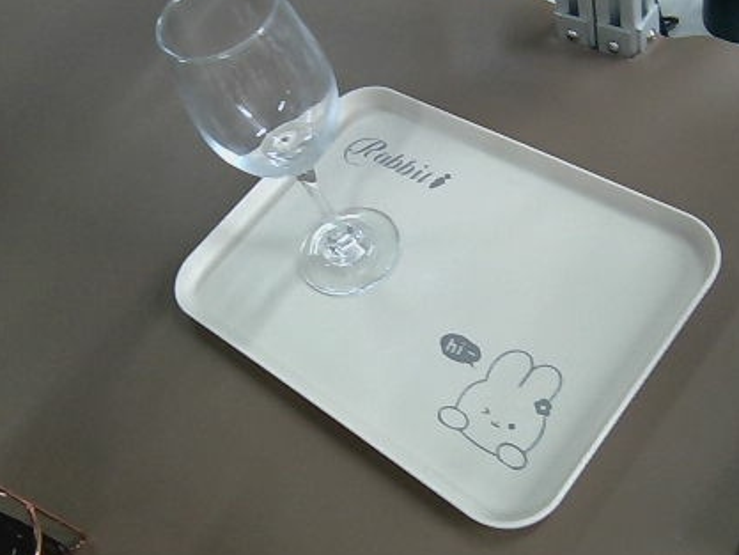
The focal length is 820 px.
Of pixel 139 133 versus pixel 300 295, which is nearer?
pixel 300 295

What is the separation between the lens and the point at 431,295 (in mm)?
515

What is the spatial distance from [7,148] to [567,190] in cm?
48.4

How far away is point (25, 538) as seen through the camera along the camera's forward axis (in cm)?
43.8

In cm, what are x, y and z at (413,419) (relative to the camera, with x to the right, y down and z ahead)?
(2.6, 8.2, 47.1)

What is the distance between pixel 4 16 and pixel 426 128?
1.628 ft

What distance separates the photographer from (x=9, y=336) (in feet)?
1.990

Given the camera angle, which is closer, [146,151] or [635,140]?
[635,140]

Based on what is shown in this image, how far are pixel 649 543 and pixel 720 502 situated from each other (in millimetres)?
41

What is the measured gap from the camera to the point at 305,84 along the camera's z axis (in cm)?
41.2

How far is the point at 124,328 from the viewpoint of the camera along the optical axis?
0.577 meters

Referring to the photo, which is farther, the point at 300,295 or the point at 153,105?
the point at 153,105

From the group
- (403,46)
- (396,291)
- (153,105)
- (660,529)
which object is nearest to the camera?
(660,529)

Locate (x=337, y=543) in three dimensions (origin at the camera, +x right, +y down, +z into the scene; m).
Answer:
(-0.018, 0.146, 0.445)

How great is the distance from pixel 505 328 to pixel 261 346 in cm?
15.8

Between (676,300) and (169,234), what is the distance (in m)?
0.360

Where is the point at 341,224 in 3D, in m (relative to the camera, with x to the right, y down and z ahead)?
(-0.019, -0.036, 0.560)

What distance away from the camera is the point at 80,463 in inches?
20.71

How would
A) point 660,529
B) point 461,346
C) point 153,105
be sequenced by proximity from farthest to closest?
point 153,105, point 461,346, point 660,529

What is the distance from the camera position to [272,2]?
15.90 inches

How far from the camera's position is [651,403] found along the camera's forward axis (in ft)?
1.426

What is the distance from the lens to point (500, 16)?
2.087ft

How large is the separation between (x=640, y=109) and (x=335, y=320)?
248mm
